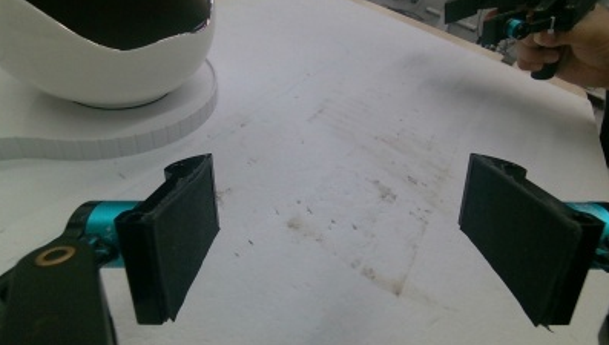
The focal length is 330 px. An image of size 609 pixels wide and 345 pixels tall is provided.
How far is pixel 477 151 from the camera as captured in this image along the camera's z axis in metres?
0.308

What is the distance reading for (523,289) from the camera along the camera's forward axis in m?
0.078

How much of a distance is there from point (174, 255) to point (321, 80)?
0.296m

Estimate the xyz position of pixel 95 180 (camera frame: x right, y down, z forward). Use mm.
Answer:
(-123, 4, 198)

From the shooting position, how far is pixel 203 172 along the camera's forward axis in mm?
93

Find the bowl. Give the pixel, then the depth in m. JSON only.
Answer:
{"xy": [106, 71], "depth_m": 0.183}

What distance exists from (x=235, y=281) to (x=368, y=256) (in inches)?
3.08

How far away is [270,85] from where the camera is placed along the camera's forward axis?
0.317 m

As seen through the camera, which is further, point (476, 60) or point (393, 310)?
point (476, 60)

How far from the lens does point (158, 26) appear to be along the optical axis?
198mm

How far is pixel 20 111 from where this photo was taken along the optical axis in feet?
0.684

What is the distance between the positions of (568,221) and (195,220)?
8.5cm

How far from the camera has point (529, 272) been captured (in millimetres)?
76

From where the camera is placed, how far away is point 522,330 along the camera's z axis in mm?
182

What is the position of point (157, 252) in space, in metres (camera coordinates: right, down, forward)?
(-0.030, 0.016, 0.069)

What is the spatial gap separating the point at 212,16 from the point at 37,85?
0.111 metres

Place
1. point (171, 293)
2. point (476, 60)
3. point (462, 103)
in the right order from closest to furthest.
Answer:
point (171, 293) < point (462, 103) < point (476, 60)

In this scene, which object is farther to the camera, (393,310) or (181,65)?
(181,65)
